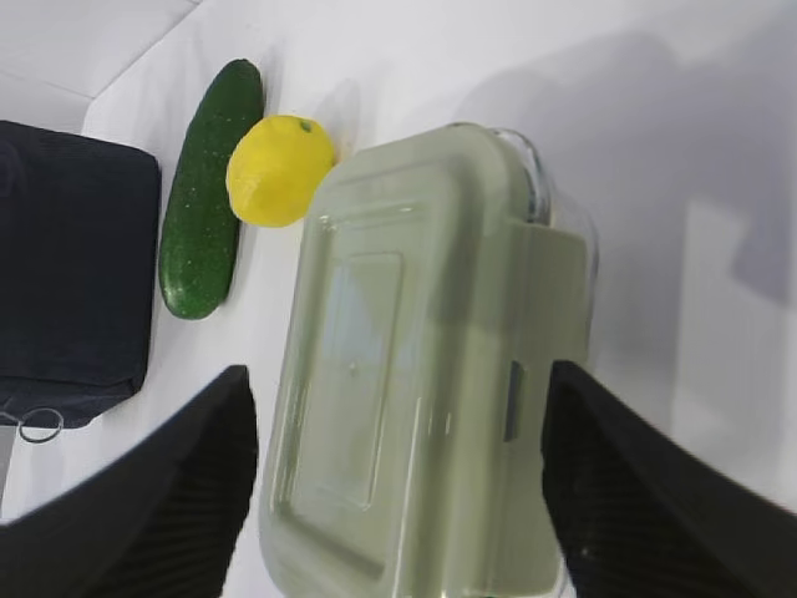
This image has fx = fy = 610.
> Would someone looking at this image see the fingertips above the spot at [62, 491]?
yes
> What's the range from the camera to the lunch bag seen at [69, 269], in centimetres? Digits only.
45.4
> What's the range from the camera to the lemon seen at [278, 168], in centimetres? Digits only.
29.0
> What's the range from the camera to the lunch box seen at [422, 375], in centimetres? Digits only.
14.6
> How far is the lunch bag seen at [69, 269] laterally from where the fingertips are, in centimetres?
23.5 left
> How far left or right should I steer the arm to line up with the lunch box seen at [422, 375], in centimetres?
0.7 right
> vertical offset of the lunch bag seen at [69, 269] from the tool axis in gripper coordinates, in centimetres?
11.0 down
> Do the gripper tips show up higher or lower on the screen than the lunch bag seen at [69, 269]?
lower
